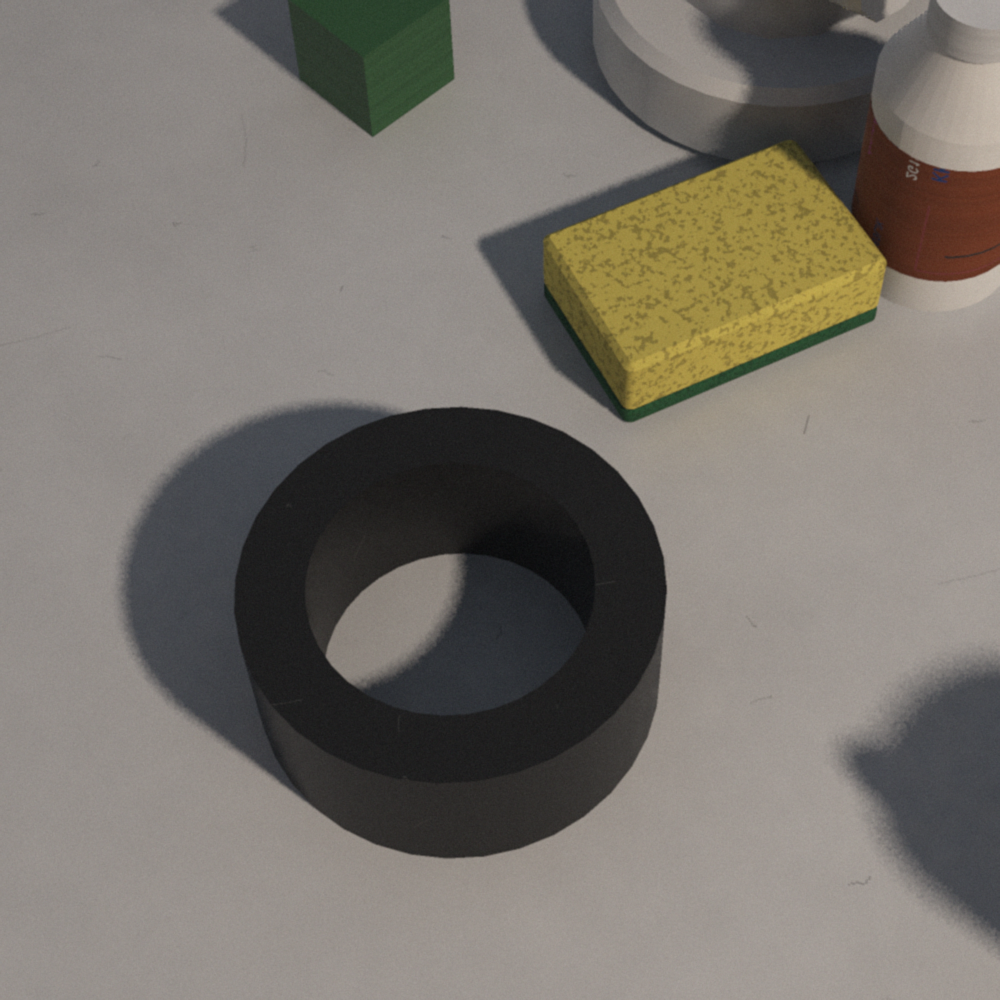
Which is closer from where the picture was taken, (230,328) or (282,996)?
(282,996)

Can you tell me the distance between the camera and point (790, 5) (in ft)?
2.115

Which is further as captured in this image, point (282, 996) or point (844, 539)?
point (844, 539)

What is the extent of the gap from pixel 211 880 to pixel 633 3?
31.2cm

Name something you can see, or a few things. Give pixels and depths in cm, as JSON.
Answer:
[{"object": "sponge", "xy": [711, 279], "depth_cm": 61.3}]

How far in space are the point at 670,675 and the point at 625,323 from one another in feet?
0.347

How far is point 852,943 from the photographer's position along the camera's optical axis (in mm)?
532

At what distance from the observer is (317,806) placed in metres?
0.553

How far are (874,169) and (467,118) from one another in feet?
0.489

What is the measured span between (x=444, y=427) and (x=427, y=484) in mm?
16

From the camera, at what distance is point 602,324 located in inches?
23.85

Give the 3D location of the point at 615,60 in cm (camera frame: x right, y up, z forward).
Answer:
(3.8, 14.4, 67.5)

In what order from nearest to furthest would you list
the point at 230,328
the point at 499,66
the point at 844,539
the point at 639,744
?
the point at 639,744
the point at 844,539
the point at 230,328
the point at 499,66

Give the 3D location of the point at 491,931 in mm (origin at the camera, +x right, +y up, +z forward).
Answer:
(-2, -113, 536)

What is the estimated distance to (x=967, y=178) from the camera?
0.587 metres

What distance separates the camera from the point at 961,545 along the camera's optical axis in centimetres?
59.5

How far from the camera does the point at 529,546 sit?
1.913ft

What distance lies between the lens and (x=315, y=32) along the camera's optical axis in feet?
2.194
